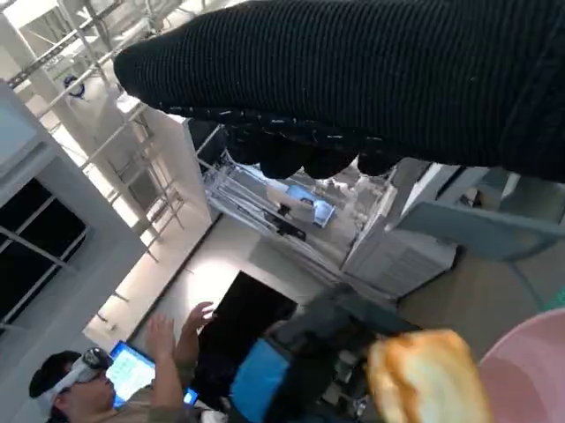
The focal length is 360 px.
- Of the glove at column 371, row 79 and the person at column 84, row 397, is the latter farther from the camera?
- yes
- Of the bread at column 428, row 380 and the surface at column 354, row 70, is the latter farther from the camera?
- no
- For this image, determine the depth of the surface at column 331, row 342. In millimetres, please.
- Approximately 199 millimetres.
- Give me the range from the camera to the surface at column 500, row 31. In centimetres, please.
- That's 6.7 centimetres.
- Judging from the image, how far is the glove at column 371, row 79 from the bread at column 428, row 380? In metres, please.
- Best guess: 0.124 metres.
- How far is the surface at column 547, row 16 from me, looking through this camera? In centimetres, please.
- Roughly 6.3 centimetres from the viewpoint.
